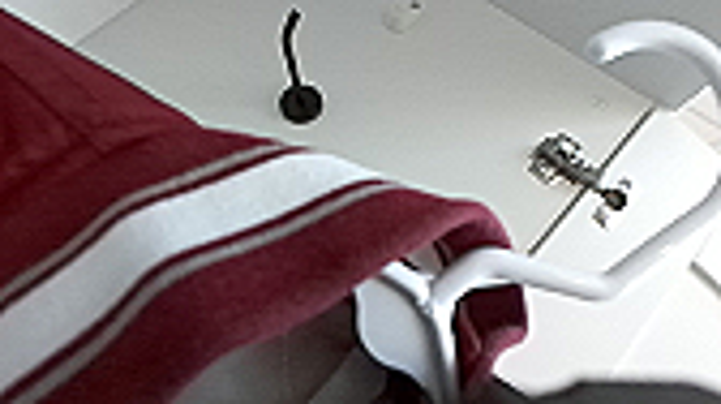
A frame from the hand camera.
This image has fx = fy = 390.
The range from the camera to point (x=409, y=32) is 0.427 m.
In this image, the depth of point (x=534, y=152) is roughly 0.373 m.
Point (x=534, y=152) and point (x=409, y=32) are 0.190 m apart.
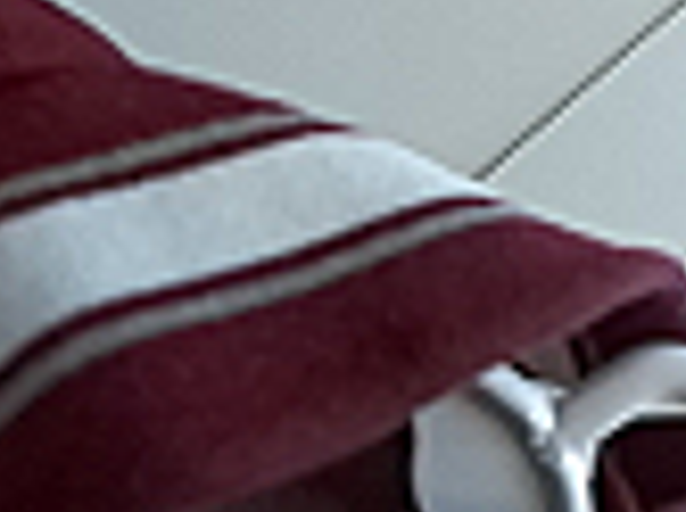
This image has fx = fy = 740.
The range from the camera to point (x=574, y=185) is 0.343 m.
In this image, the depth of point (x=607, y=144) is roughly 0.348 m.
Point (x=640, y=94) and point (x=607, y=144) are 0.033 m apart.
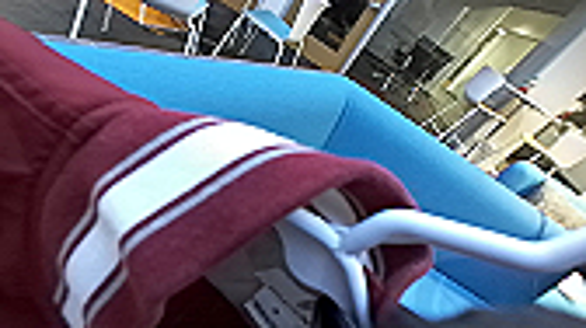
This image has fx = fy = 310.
The range from the camera to point (x=364, y=116) is 0.903 m.
In this image, the depth of point (x=287, y=116) is roughly 0.703 m.
Point (x=364, y=116) and point (x=287, y=116) are 0.300 m apart.
